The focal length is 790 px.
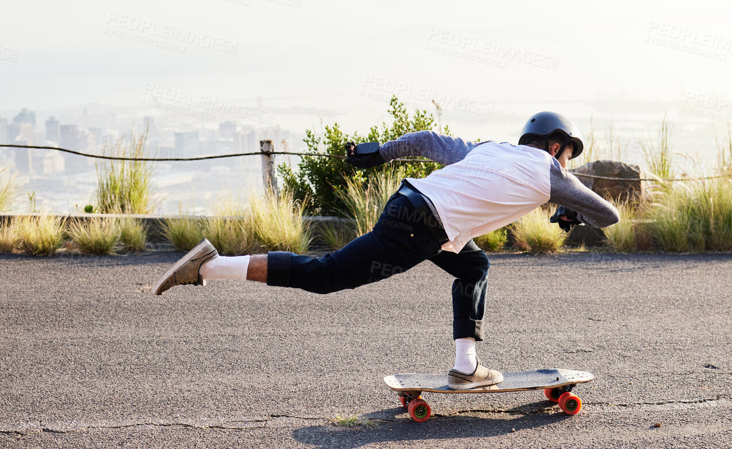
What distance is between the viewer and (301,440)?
4222 millimetres

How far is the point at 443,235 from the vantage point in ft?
13.4

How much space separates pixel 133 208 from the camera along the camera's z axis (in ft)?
40.2

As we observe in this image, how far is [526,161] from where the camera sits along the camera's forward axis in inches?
160

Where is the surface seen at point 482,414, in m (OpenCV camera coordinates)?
(0.69, 1.13, 4.67)

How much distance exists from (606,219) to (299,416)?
206 cm

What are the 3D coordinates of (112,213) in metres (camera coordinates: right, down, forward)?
(-3.68, -0.17, 11.77)

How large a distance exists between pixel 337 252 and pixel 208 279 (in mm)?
690

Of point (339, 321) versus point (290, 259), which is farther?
point (339, 321)

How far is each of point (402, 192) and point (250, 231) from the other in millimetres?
6217

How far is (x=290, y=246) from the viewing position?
32.7 ft

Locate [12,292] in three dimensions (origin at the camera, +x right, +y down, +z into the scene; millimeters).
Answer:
(-3402, 654, 7904)

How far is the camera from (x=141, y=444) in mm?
4202

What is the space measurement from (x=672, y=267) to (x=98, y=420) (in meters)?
6.85

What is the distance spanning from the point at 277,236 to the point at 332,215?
1.96 meters

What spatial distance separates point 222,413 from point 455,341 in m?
1.41

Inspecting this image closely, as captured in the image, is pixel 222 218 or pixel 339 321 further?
pixel 222 218

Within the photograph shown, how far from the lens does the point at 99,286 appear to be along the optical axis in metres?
8.18

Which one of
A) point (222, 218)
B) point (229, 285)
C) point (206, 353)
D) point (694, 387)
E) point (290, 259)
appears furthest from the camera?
point (222, 218)

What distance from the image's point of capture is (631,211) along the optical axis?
38.8ft

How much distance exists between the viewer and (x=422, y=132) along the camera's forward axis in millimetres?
4599

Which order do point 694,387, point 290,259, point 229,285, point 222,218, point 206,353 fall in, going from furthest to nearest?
point 222,218
point 229,285
point 206,353
point 694,387
point 290,259

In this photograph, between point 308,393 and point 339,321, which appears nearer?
point 308,393
